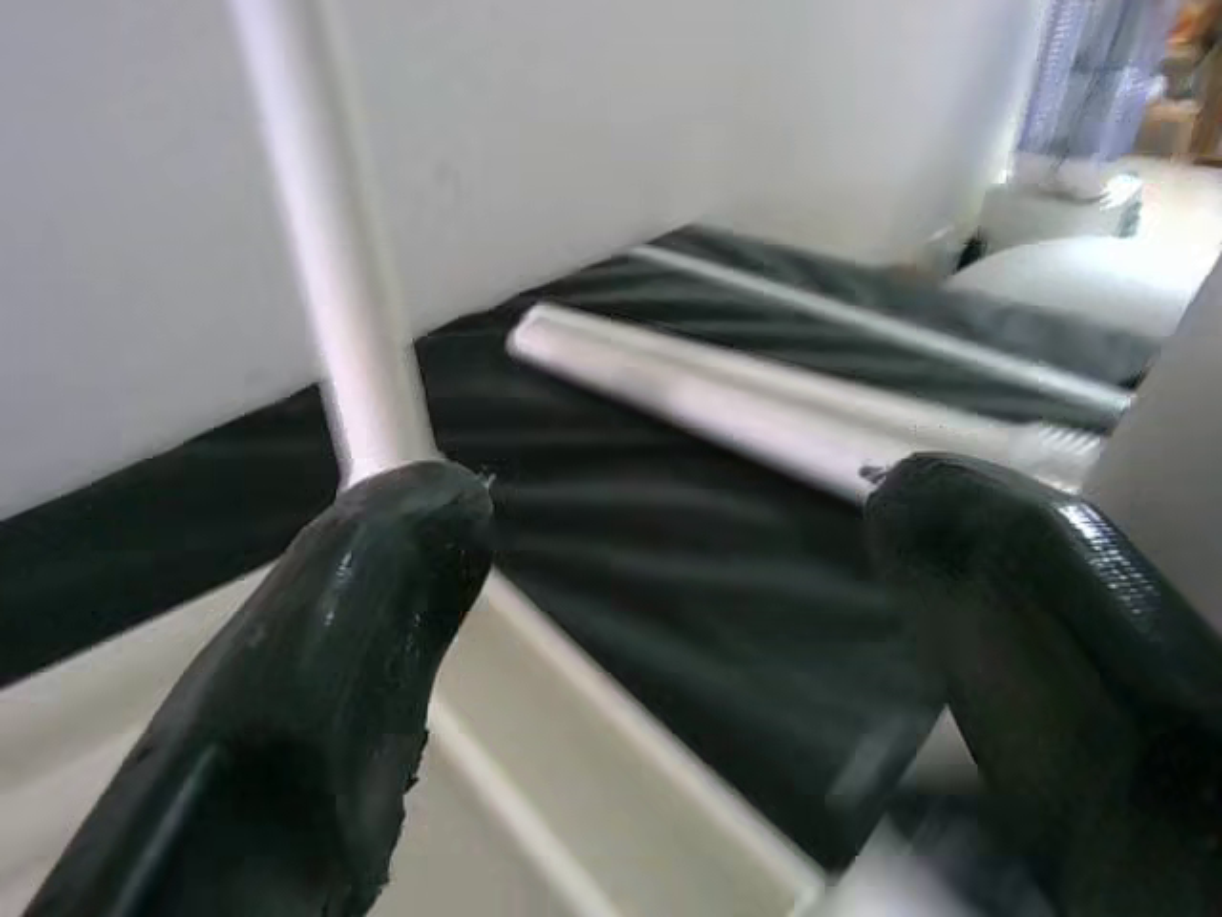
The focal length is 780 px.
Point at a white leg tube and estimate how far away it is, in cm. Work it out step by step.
Pixel: (312, 138)
Edge pixels: (290, 242), (377, 221)
Size in the image = √((377 − 290)² + (242 − 221)²) = 89 px
Actual size ≈ 2.8 cm
Distance from the camera = focal length × actual size / size in the image = 780 × 2.8 / 89 = 24.5 cm
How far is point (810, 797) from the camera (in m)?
0.276
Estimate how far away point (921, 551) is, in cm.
8.8
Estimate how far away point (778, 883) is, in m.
0.247
